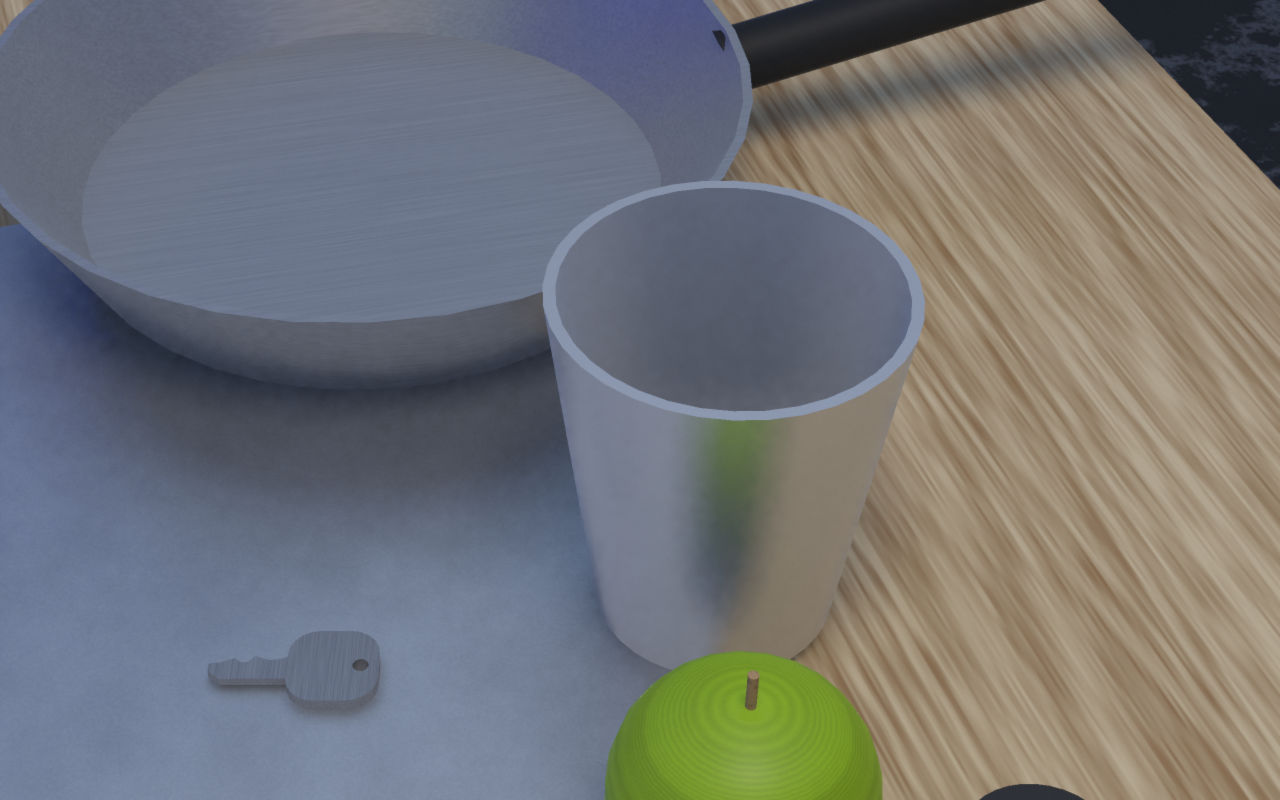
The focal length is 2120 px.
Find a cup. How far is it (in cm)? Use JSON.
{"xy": [726, 336], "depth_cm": 55.1}
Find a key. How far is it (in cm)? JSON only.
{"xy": [314, 670], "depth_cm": 53.2}
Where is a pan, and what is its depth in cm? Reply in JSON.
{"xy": [377, 157], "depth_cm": 69.8}
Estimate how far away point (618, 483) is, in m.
0.494
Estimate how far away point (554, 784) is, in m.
0.512
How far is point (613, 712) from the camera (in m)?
0.529
